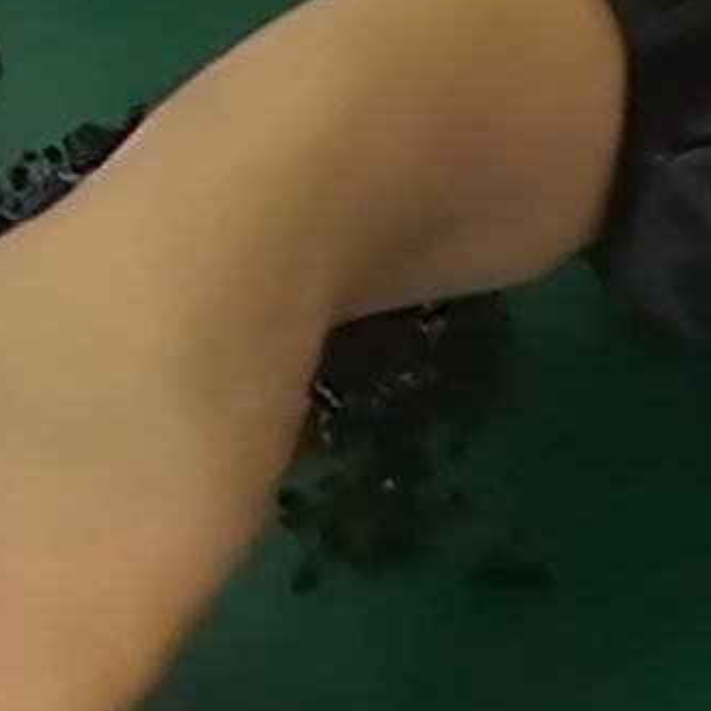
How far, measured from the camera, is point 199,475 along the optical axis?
18.7cm

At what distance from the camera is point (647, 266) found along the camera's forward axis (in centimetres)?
24.0

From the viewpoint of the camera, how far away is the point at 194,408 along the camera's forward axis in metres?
0.186

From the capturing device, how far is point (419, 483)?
0.996 feet

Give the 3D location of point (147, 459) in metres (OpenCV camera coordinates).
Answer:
(-0.024, 0.012, 0.184)

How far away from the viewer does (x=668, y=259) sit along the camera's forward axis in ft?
0.782

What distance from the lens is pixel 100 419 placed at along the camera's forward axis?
18.2 cm

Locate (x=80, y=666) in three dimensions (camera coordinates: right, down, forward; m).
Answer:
(-0.032, 0.036, 0.184)

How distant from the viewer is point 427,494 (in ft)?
0.989

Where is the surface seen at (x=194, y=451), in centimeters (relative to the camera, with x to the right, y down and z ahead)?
(-1.9, 1.2, 18.7)

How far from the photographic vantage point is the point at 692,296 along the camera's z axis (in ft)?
0.783

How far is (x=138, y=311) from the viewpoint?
18.6 centimetres
